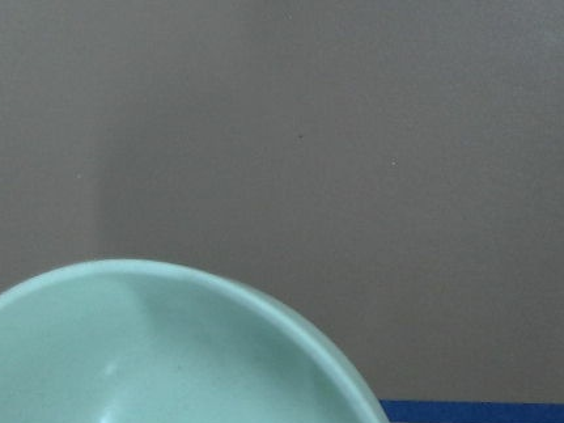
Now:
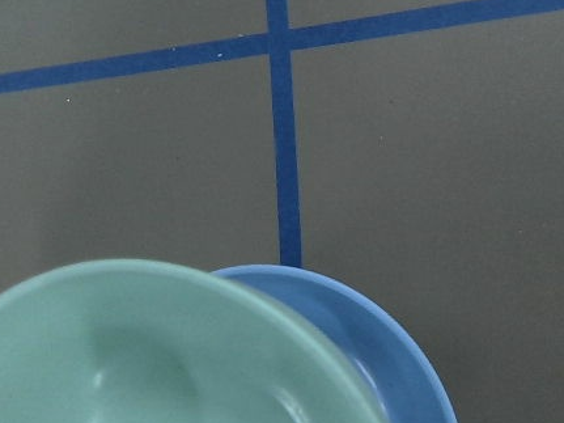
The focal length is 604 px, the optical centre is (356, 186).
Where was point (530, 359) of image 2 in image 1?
out of view
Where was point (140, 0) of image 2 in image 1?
out of view
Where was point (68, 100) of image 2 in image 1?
out of view
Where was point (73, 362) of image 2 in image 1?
out of view
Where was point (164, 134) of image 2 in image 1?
out of view
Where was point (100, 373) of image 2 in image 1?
out of view
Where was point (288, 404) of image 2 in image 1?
out of view
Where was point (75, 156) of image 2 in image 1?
out of view
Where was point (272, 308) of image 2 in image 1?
out of view
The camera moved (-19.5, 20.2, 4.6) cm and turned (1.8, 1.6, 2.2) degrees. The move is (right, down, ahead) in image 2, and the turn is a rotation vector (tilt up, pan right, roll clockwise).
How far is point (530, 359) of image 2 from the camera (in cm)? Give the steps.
In image 1: out of view, so can't triangulate
Estimated depth ≈ 24.1 cm
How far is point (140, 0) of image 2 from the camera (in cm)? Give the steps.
In image 1: out of view, so can't triangulate
Estimated depth ≈ 29.2 cm
